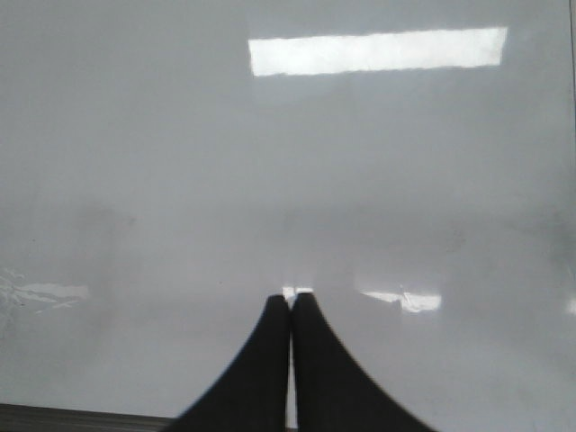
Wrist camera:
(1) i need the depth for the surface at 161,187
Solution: 12.7 inches
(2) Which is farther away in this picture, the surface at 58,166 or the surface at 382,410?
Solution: The surface at 58,166
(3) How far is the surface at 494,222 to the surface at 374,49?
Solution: 5.8 inches
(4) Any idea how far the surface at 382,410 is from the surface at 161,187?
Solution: 11.1 inches
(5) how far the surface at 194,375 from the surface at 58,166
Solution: 7.2 inches
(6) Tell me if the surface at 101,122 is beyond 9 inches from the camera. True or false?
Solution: True
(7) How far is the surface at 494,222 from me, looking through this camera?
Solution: 11.7 inches
